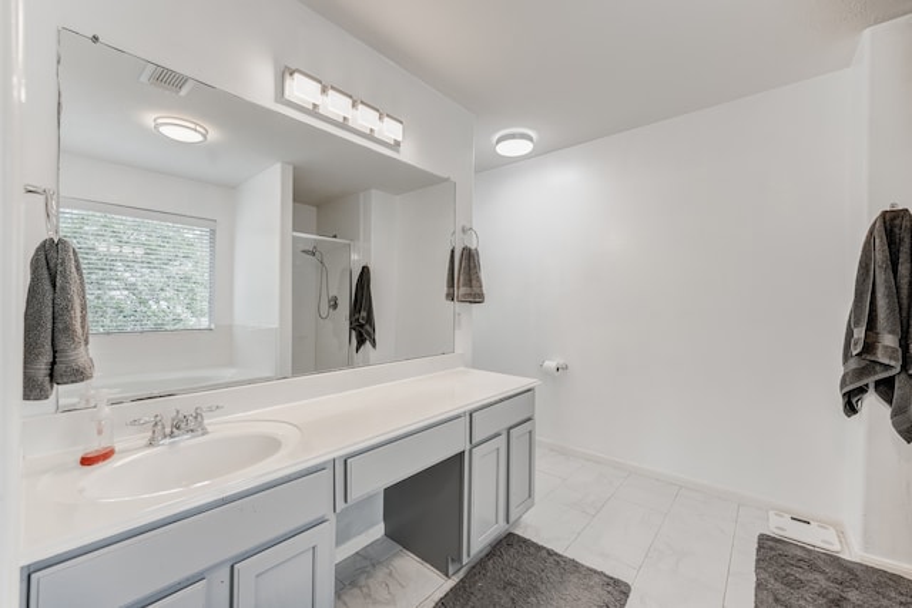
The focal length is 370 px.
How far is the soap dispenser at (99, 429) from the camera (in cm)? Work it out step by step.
Edges: (105, 392), (84, 467)
Actual size ~ 22.3 cm
Apparent size = sqrt((105 - 84)**2 + (467 - 392)**2) = 78 px
Distance = focal length * actual size / apparent size = 370 * 22.3 / 78 = 105.8 cm
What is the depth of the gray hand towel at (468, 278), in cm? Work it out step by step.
Edges: (470, 246), (470, 304)
Actual size ~ 37.7 cm
Apparent size = 304 - 246 = 58 px
Distance = focal length * actual size / apparent size = 370 * 37.7 / 58 = 240.5 cm
